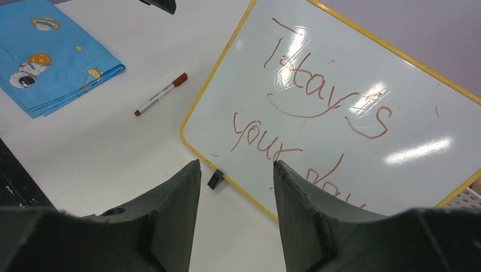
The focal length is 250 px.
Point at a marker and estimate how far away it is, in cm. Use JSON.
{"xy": [181, 79], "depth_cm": 51.0}
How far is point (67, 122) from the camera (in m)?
0.414
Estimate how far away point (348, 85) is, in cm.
30.7
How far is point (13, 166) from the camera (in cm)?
36.1
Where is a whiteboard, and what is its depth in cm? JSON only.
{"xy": [317, 99], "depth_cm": 32.3}
